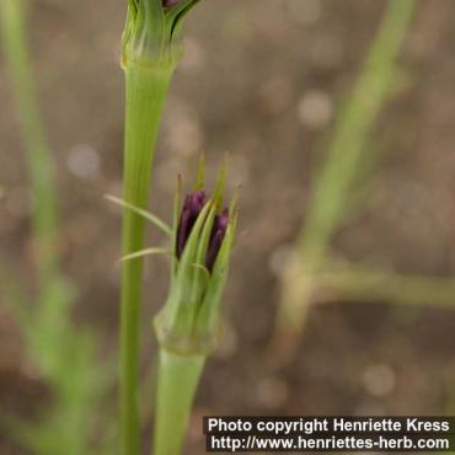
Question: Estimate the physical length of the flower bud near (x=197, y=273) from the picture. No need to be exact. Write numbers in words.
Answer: four centimetres

